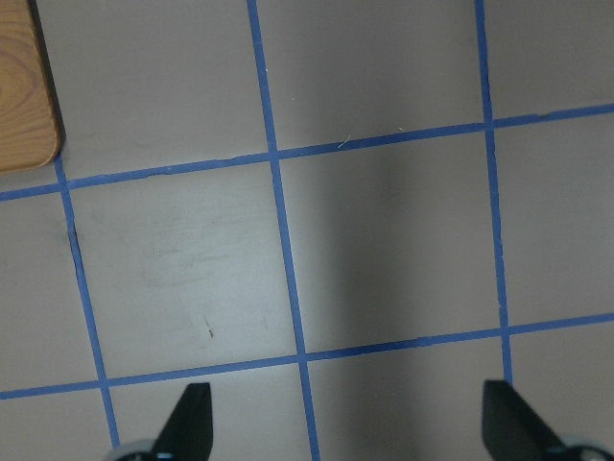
What's the distance from my viewpoint to point 66,130 (centimetres)? Leave out the unit. Answer: 49.4
Please tell me the depth of point 590,231 as seen from the camera. Answer in centimetres. Leave out the unit. Answer: 50.6
How far from the camera would you say point 54,264 is (centimetres)? Leave out the unit. Answer: 51.4
What is the Euclidean distance between point 49,17 and point 590,231 (centimetres)? Leave out the unit. Answer: 64.7
Estimate how far point 66,130 lies from point 54,264 in the physical scene. Answer in centimetres. Leave out the unit. Answer: 15.5
